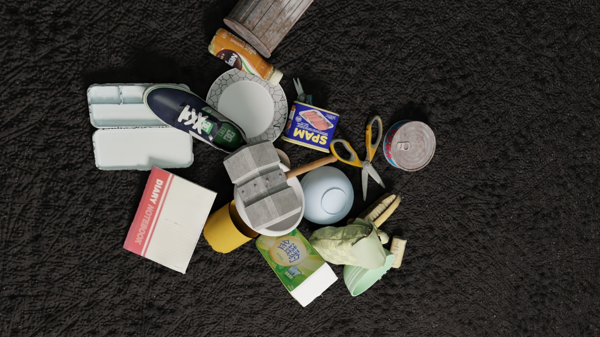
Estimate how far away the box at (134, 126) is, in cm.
91.7
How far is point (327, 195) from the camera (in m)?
1.023
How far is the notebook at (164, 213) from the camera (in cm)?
95.0
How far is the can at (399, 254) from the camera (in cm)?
117.2
